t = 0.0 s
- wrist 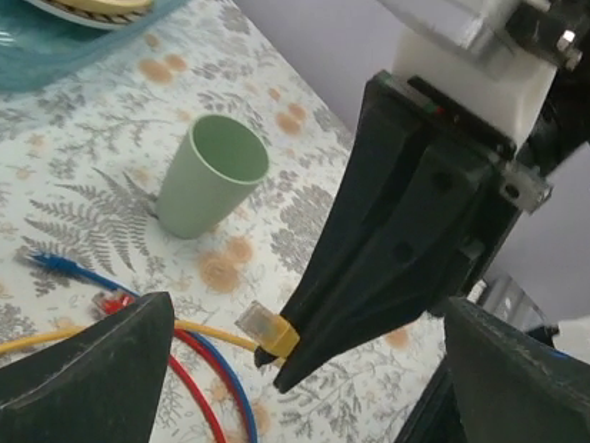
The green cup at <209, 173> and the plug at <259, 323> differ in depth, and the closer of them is the plug.
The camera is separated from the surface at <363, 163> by 22 centimetres.
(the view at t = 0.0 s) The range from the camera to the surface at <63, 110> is 54 centimetres.
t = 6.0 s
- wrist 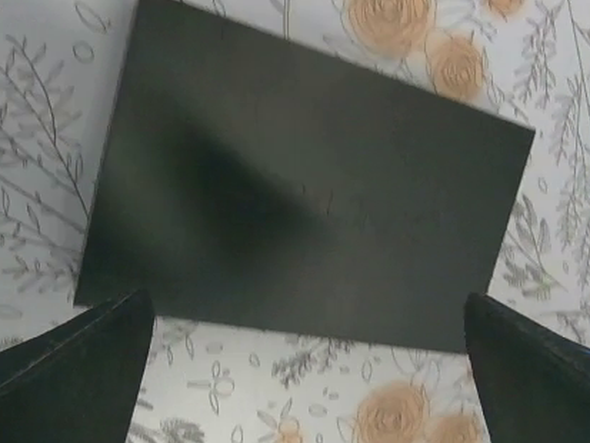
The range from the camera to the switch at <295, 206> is 19 centimetres.
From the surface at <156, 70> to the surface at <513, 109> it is 16 centimetres.
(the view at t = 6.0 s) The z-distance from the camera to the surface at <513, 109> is 25 centimetres.
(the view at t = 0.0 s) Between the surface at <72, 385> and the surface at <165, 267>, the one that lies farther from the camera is the surface at <165, 267>.
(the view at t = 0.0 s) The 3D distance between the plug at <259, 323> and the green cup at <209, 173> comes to 26 centimetres.
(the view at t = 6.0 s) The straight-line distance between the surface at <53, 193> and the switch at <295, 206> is 8 centimetres.
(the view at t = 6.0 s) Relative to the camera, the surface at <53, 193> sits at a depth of 19 centimetres.
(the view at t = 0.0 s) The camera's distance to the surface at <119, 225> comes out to 50 centimetres.
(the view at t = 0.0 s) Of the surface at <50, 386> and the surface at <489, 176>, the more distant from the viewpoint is the surface at <489, 176>.
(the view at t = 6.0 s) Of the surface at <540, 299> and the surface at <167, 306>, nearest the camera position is the surface at <167, 306>.
